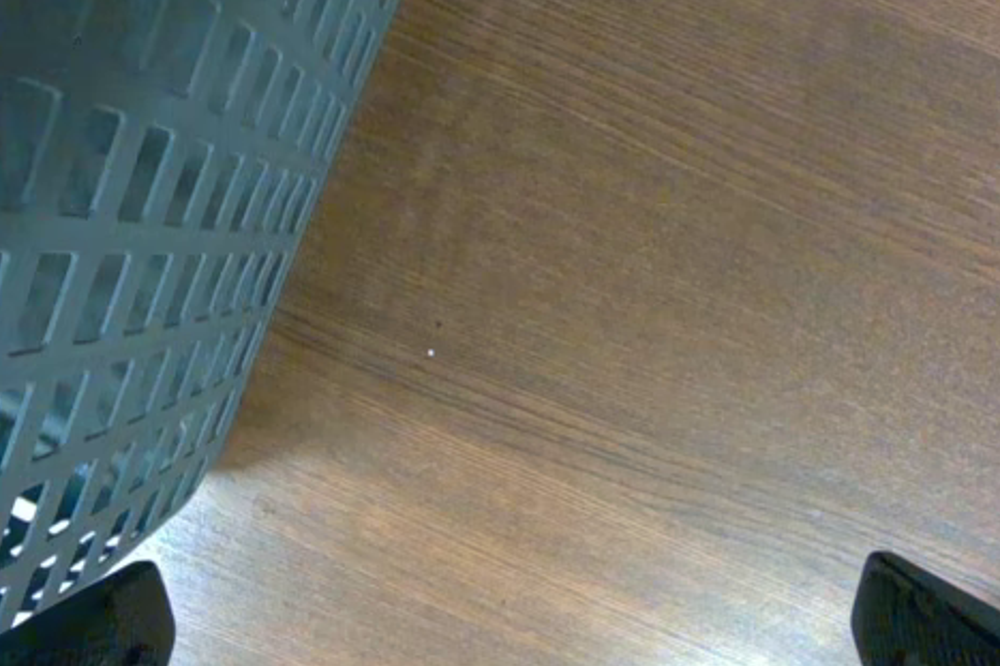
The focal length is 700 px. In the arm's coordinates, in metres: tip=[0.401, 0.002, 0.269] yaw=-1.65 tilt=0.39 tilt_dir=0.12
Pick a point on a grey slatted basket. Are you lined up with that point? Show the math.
Grey slatted basket: pixel (99, 112)
Going straight down, the gripper lands at: (560, 377)
Error right in the picture ≈ -0.099 m
Error up in the picture ≈ 0.082 m
Picture right, in the arm's axes = (cos(yaw), sin(yaw)) = (cos(-1.65), sin(-1.65)) = (-0.079, -0.997)
Picture up, in the arm's axes = (-sin(yaw), cos(yaw)) = (0.997, -0.079)
Move = error right × picture right + error up × picture up = -0.099 × (-0.079, -0.997) + 0.082 × (0.997, -0.079) = (0.090, 0.092) m
Target = tip + move = (0.401, 0.002) + (0.090, 0.092) = (0.491, 0.094) m
Length of the move = √(0.090² + 0.092²) = 0.129 m
Lined up (within 0.02 m)? 0.129 ≥ 0.02, so no
